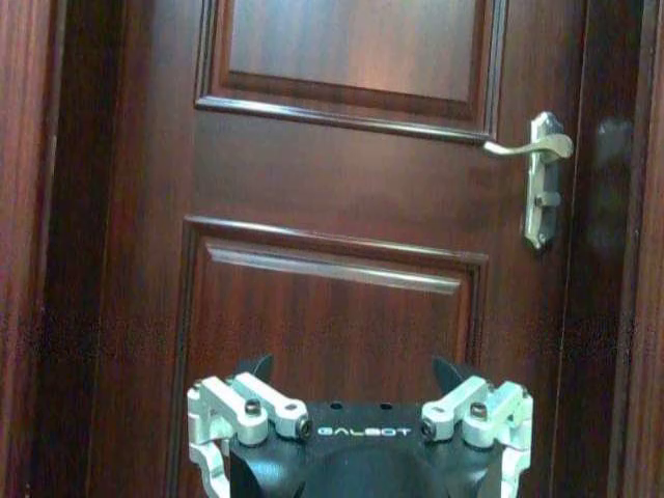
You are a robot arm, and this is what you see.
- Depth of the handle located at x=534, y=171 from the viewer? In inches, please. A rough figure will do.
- 19 in
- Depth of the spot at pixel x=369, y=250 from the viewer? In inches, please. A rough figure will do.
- 20 in
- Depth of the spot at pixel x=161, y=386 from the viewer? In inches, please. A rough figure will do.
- 20 in
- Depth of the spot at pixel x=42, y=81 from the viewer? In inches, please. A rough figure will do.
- 16 in
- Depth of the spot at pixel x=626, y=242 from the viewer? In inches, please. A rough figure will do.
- 16 in
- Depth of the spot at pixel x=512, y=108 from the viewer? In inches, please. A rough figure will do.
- 20 in
